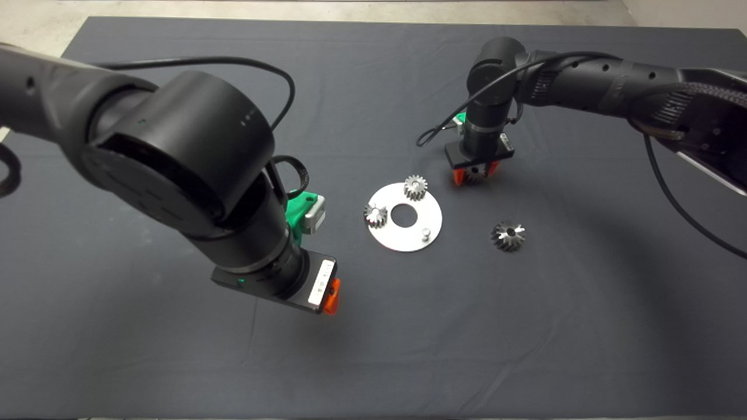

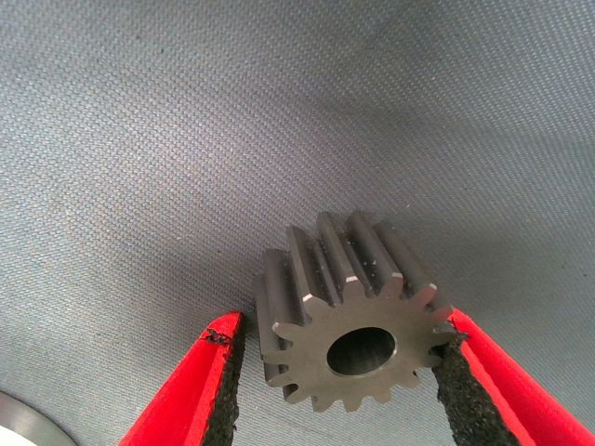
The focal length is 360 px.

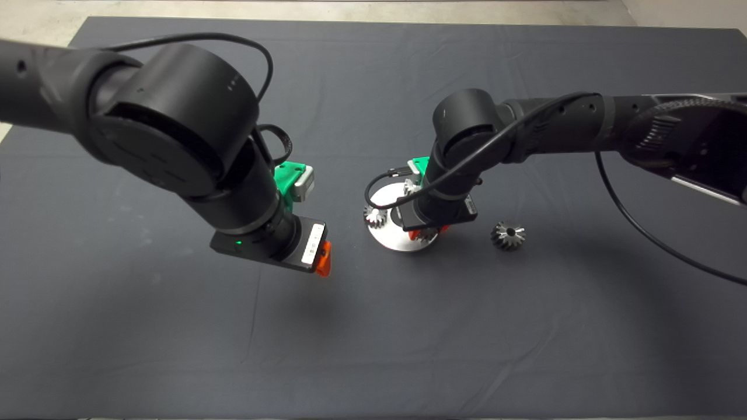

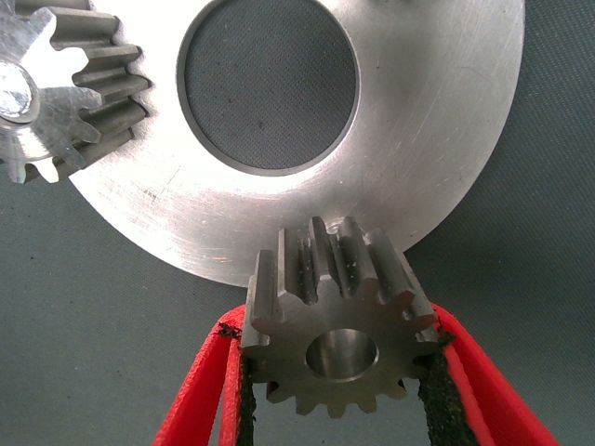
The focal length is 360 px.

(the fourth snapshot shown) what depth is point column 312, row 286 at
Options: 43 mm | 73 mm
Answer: 73 mm
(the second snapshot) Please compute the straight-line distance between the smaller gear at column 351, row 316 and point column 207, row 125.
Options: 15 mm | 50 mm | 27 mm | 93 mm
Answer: 50 mm
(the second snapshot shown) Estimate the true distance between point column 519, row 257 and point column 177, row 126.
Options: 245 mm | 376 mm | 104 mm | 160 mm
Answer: 104 mm
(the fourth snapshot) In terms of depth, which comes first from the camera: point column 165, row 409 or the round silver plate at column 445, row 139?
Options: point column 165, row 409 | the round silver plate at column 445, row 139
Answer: the round silver plate at column 445, row 139
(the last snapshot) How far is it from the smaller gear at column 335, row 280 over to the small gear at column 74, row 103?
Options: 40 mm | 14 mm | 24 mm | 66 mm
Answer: 66 mm
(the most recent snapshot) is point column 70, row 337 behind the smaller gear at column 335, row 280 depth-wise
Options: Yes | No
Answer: Yes
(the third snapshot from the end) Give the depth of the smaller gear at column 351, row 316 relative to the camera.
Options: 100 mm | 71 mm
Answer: 71 mm
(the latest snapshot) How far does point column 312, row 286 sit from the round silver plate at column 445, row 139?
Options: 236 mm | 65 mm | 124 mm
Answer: 65 mm
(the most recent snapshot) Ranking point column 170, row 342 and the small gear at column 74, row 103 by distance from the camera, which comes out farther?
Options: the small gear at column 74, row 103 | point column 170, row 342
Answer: point column 170, row 342
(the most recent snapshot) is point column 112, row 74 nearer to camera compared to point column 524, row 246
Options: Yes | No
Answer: Yes
